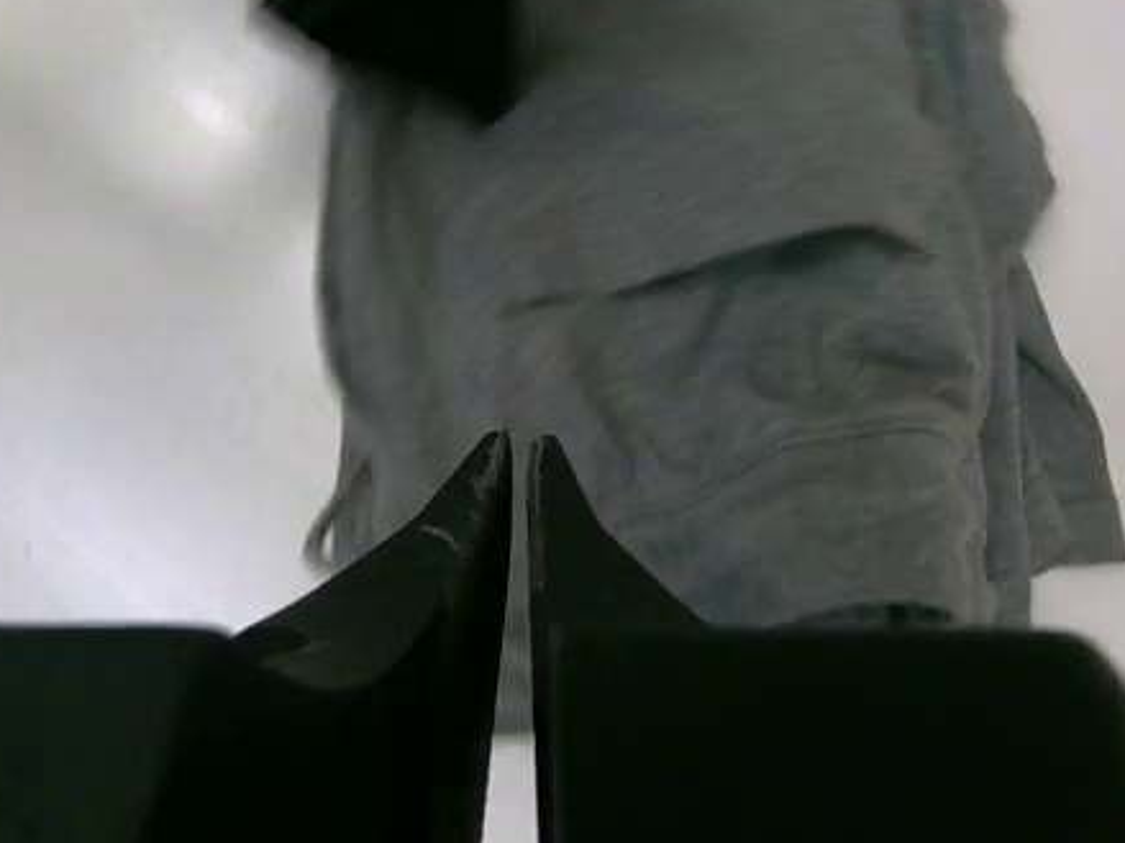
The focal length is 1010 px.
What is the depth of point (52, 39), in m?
0.35
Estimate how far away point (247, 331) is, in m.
0.34
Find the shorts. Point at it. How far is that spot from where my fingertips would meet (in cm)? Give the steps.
Where the fingertips would meet: at (518, 457), depth ≈ 14.9 cm
Shorts: at (741, 285), depth ≈ 30.0 cm
Ahead = object depth - fingertip depth = 30.0 - 14.9 = 15.1 cm
Right of the fingertips ≈ 6.0 cm
Down from the fingertips ≈ -3.2 cm
Straight-line distance = sqrt(ahead^2 + right^2 + down^2) = sqrt(15.1^2 + 6.0^2 + (-3.2)^2) = 16.6 cm
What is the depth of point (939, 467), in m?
0.27
